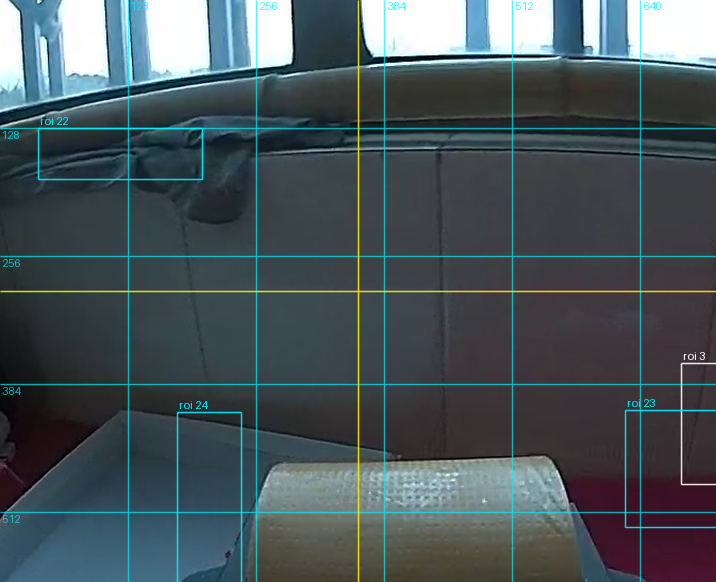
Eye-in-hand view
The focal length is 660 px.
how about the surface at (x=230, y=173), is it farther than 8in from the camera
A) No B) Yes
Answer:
B)
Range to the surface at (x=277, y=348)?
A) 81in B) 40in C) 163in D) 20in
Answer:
D)
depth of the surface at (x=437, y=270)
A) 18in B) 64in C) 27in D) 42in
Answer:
A)
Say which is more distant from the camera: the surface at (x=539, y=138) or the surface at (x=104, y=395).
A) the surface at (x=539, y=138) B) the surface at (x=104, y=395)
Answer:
B)
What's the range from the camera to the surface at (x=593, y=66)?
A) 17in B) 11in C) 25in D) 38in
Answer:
A)
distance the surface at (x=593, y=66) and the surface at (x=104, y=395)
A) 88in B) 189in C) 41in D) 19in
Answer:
D)
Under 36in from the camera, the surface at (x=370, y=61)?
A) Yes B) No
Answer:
A)
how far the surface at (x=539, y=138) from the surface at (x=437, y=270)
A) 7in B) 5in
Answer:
B)
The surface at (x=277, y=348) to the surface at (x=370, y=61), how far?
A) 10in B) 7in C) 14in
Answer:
A)
